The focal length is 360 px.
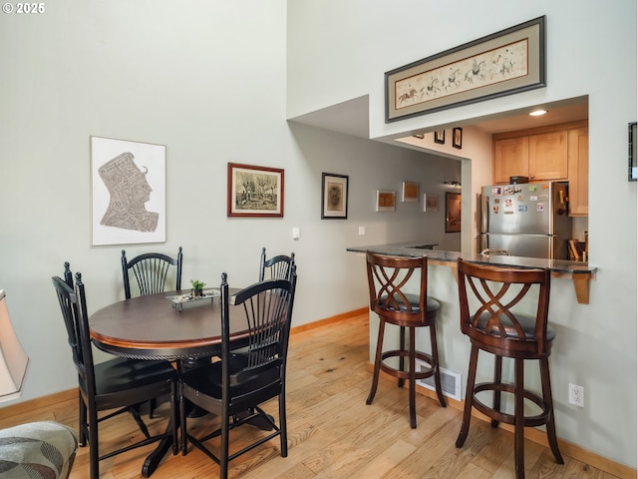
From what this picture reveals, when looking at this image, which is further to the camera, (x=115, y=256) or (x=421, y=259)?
(x=115, y=256)

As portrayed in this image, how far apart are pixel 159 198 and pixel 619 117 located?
301cm

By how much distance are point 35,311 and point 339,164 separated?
3191 mm

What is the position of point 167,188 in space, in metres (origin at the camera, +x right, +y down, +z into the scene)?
(-1.25, -0.43, 2.95)

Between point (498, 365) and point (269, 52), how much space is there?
11.0 ft

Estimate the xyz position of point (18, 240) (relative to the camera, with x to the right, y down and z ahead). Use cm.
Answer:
(-196, 1, 231)

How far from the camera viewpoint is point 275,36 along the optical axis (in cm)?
357

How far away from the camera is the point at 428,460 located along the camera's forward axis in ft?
6.23

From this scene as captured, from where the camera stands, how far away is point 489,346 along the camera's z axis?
182 cm

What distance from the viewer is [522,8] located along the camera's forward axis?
2.06m

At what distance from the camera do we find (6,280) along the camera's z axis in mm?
2283

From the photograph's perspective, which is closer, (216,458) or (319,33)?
(216,458)

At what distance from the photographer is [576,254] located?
151 inches

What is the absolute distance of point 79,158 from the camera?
8.23 feet

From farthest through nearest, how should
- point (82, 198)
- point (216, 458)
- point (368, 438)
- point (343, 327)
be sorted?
point (343, 327)
point (82, 198)
point (368, 438)
point (216, 458)

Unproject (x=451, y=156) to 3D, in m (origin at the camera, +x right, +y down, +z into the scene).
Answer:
(1.47, -0.93, 3.96)

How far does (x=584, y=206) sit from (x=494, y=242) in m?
1.00

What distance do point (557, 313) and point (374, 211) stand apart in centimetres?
293

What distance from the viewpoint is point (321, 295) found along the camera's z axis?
13.9ft

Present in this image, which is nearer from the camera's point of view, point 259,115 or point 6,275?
point 6,275

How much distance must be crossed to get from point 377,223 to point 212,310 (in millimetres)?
3121

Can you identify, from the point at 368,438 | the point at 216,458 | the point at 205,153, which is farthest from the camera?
the point at 205,153

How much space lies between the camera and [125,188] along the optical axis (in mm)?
2715
